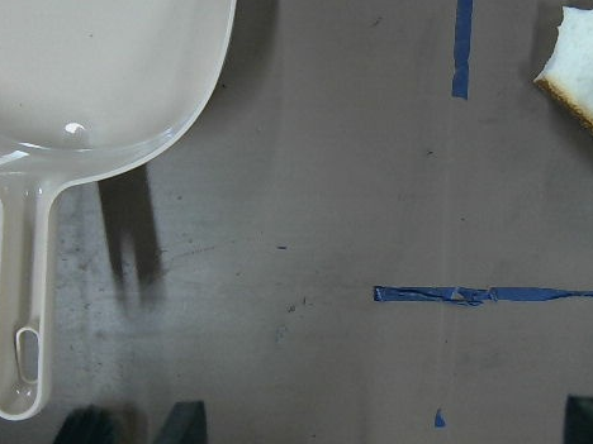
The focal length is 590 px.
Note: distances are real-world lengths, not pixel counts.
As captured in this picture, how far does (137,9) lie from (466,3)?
209mm

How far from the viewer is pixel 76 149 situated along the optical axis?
0.398 meters

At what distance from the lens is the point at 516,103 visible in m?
0.373

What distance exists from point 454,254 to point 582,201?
0.308 feet

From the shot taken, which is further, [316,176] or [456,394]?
[456,394]

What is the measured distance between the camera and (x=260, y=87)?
1.252 ft

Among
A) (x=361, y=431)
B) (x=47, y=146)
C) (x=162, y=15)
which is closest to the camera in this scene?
(x=162, y=15)

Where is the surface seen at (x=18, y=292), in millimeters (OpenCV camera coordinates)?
(-153, 39, 338)

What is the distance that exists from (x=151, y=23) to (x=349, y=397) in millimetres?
289

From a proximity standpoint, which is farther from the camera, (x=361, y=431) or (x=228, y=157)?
(x=361, y=431)

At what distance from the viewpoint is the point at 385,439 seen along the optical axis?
16.93 inches

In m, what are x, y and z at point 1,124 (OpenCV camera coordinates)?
(-0.193, -0.064, 0.397)

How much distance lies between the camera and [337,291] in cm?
40.8

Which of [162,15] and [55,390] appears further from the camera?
[55,390]

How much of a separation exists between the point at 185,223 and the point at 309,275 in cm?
9.2

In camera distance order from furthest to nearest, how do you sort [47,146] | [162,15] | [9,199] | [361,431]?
[361,431] > [47,146] > [162,15] > [9,199]

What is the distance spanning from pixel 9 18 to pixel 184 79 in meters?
0.116

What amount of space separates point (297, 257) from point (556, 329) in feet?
0.625

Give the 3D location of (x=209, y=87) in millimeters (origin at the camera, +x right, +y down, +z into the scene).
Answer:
(-48, -75, 330)

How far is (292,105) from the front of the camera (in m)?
0.383

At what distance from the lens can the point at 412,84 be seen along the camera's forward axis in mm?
374

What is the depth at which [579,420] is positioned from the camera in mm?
133

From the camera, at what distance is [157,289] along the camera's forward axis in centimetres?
41.6
